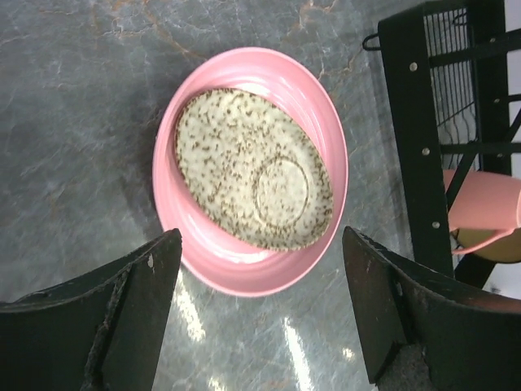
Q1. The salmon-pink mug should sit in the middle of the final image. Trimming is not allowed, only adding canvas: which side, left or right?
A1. right

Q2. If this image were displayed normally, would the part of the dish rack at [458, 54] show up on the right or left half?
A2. right

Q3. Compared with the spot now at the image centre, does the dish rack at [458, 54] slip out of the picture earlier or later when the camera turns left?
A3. earlier

